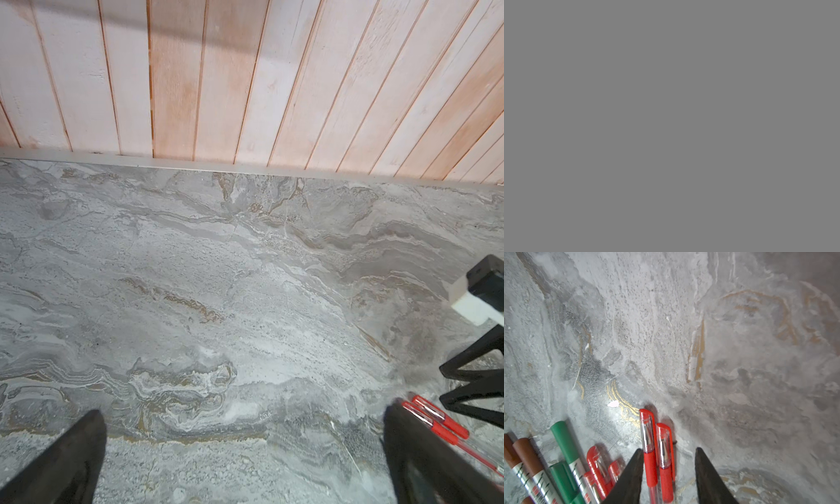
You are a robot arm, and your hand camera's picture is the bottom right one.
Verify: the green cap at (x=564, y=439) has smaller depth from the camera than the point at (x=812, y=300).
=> No.
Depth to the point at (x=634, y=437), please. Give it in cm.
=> 13.6
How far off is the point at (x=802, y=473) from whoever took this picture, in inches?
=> 4.3
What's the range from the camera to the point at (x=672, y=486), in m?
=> 0.130
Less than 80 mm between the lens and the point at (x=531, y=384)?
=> No.
